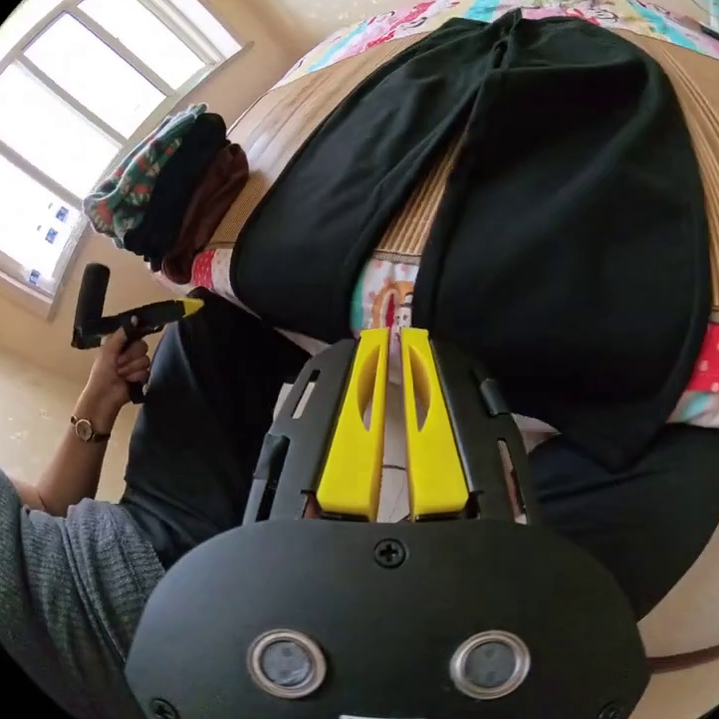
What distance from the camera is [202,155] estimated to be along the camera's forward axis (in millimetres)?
461

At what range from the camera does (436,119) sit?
302 mm

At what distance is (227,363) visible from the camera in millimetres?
507

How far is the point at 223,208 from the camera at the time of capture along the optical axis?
1.808 feet

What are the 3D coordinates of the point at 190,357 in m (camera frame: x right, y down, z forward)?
(-0.316, -0.001, 0.471)

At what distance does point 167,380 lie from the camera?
469mm

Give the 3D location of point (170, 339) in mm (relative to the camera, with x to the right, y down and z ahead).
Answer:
(-377, -35, 487)

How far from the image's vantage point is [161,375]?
0.47 m

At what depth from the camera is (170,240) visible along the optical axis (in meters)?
0.51

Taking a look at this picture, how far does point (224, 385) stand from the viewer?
49.3 cm

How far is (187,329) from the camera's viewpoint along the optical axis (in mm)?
486

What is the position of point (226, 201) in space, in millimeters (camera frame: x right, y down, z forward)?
(-321, -359, 550)
